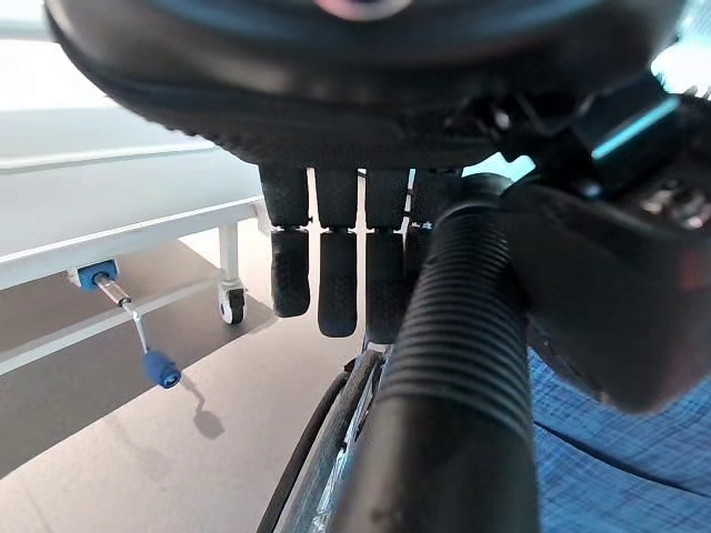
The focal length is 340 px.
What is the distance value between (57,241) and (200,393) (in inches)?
11.56

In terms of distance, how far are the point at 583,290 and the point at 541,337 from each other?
0.01 metres

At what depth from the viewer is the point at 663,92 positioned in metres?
0.04

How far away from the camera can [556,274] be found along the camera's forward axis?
0.186 feet

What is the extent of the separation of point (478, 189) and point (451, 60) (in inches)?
1.51

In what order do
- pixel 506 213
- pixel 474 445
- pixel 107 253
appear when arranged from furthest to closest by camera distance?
pixel 107 253, pixel 506 213, pixel 474 445

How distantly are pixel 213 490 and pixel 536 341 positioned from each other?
48.9cm

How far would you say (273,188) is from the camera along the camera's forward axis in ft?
0.35

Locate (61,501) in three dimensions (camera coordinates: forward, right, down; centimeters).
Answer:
(37.5, -35.4, 25.5)

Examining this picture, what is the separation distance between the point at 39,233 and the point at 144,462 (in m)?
0.30

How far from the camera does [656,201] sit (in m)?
0.04

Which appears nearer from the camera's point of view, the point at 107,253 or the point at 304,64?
the point at 304,64

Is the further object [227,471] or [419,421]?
[227,471]

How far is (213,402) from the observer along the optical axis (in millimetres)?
506

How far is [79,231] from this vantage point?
0.32m

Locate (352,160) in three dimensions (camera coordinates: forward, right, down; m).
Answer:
(0.075, -0.004, -0.026)

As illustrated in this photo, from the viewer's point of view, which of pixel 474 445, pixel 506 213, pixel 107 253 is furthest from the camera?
pixel 107 253

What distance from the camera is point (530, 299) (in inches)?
2.48

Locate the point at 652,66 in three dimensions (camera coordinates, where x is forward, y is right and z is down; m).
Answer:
(0.045, 0.038, -0.029)

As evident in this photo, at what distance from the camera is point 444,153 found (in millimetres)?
69

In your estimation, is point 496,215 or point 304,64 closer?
point 304,64

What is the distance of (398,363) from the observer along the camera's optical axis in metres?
0.05

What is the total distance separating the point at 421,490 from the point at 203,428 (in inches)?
21.01
